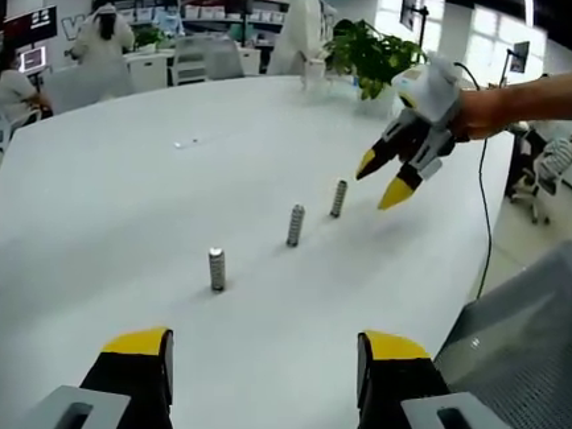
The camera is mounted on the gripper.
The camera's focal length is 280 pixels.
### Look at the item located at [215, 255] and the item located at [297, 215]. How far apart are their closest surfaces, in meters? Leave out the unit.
0.10

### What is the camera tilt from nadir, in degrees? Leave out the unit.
53

